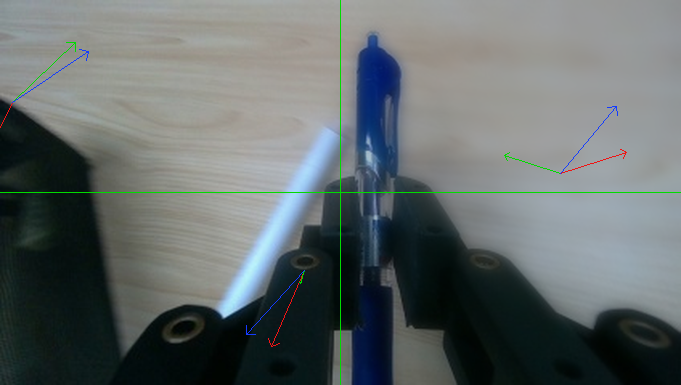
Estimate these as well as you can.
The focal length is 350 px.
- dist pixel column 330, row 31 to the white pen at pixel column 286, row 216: 133 millimetres.
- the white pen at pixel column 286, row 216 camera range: 161 millimetres.
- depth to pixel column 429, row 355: 134 millimetres.
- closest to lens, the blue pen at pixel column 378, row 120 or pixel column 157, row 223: The blue pen at pixel column 378, row 120.
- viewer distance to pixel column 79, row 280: 162 millimetres.
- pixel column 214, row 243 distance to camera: 174 millimetres.
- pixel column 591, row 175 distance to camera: 151 millimetres.
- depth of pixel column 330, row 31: 224 millimetres.
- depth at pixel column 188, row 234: 179 millimetres.
